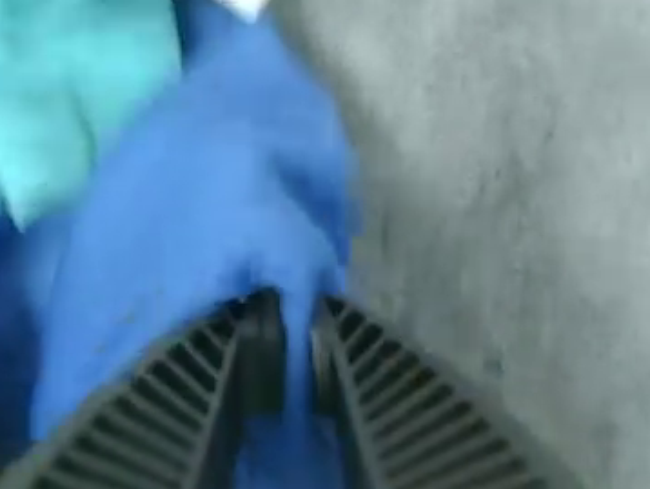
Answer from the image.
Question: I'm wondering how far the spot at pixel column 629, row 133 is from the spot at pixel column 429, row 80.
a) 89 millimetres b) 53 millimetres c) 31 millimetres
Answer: b

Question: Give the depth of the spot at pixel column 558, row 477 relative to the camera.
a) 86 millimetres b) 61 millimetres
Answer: a

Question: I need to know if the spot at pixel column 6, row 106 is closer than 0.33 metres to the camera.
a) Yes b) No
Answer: a

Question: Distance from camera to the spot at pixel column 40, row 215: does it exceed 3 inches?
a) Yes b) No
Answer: a

